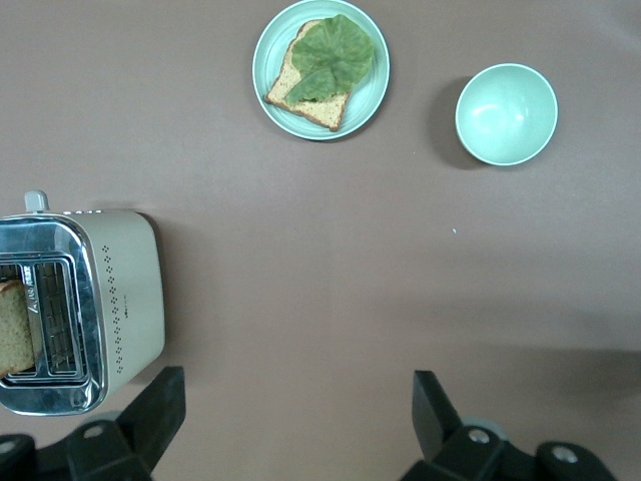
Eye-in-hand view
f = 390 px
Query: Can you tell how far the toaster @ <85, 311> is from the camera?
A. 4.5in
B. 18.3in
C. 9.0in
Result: B. 18.3in
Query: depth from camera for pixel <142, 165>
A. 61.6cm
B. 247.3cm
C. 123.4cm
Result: A. 61.6cm
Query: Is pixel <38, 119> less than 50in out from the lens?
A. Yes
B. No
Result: A. Yes
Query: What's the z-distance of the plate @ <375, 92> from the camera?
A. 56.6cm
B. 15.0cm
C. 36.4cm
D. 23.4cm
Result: A. 56.6cm
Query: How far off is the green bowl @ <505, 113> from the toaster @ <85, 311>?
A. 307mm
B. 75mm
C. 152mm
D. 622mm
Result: D. 622mm
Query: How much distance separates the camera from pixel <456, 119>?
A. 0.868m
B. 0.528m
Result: B. 0.528m
